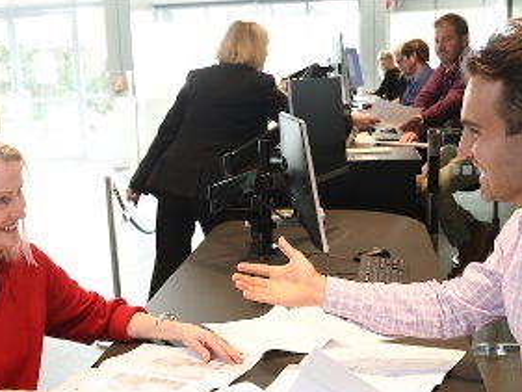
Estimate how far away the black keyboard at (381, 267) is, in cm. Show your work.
Endpoints: (357, 268), (405, 270)
Physical size ≈ 14.3 cm
Apparent size = √((405 − 357)² + (270 − 268)²) = 48 px
Focal length ≈ 850 px
Distance from the camera = focal length × physical size / apparent size = 850 × 14.3 / 48 = 253.2 cm
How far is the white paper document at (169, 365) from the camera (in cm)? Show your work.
Endpoints: (107, 359), (244, 373)
Physical size ≈ 28.7 cm
Apparent size = √((244 − 107)² + (373 − 359)²) = 138 px
Distance from the camera = focal length × physical size / apparent size = 850 × 28.7 / 138 = 176.8 cm
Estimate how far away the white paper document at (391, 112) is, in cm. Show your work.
Endpoints: (371, 106), (417, 115)
Physical size ≈ 33.1 cm
Apparent size = √((417 − 371)² + (115 − 106)²) = 47 px
Distance from the camera = focal length × physical size / apparent size = 850 × 33.1 / 47 = 598.6 cm
